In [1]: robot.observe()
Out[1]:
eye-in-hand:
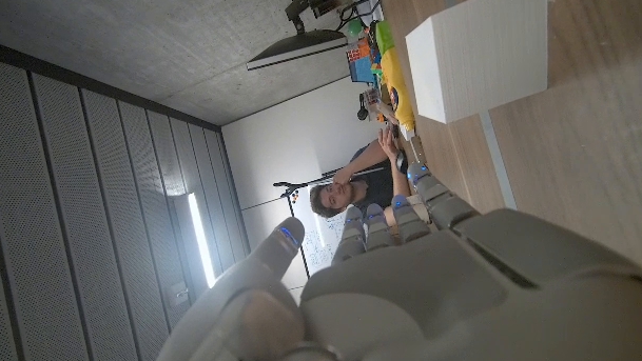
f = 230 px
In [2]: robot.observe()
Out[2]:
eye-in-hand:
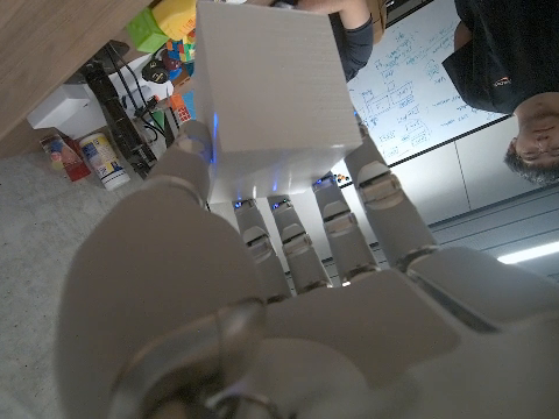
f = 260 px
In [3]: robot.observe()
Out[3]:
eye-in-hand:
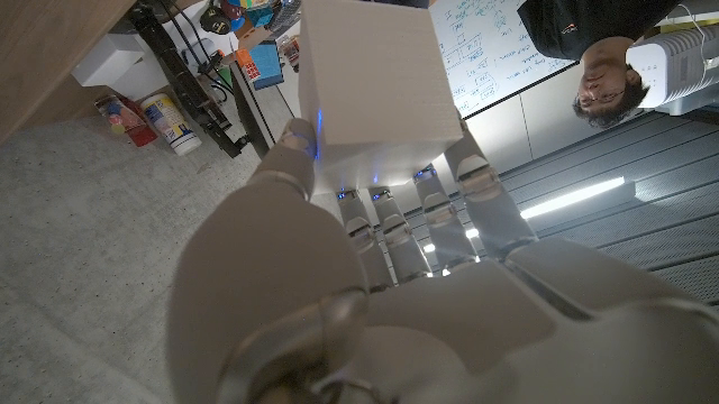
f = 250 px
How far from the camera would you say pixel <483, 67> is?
about 1.72 meters
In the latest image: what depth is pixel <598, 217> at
about 1.52 meters
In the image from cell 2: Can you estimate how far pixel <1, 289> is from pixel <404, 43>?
about 2.21 meters
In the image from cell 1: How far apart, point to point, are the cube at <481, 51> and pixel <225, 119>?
about 2.65 meters
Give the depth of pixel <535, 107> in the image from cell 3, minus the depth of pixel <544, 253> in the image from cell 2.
0.54 meters
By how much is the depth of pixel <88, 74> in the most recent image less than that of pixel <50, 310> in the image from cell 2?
0.20 meters
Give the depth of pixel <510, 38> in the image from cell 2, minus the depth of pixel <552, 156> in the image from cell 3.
-1.11 meters
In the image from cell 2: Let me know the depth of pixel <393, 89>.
about 1.81 meters
